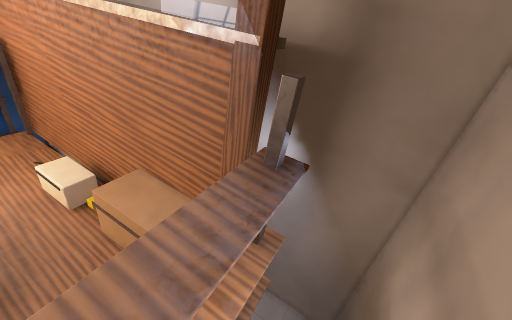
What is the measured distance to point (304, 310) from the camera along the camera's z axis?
2.202 metres

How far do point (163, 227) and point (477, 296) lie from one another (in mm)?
791

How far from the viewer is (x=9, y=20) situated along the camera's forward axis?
2.006 meters

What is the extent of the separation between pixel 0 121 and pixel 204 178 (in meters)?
3.235

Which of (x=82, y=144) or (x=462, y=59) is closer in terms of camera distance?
(x=462, y=59)

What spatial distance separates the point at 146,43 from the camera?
4.311 feet

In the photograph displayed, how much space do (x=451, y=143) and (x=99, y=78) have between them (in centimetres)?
220.3

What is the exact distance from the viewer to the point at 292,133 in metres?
1.553

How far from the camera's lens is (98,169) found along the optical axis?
7.430 ft

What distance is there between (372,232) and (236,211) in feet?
4.128

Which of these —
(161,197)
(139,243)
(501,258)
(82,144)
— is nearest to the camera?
(139,243)

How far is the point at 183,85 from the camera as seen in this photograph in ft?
4.254

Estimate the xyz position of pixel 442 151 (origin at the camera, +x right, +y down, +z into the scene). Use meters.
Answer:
(0.939, -0.043, 1.175)

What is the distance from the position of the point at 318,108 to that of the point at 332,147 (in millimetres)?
257

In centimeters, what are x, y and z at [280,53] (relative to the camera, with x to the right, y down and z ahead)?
(14.6, -63.4, 139.0)

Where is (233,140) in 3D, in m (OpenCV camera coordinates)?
(-0.117, -0.102, 1.216)

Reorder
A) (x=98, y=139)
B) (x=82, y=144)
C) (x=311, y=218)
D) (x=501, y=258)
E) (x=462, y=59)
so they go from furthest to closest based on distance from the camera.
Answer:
(x=82, y=144) → (x=98, y=139) → (x=311, y=218) → (x=462, y=59) → (x=501, y=258)

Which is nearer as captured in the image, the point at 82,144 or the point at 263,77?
the point at 263,77

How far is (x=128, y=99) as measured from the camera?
159.6 centimetres

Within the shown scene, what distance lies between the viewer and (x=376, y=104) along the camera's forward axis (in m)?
1.241

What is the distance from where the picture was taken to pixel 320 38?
1253 millimetres

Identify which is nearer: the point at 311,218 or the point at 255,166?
the point at 255,166

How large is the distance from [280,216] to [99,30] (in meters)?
1.791
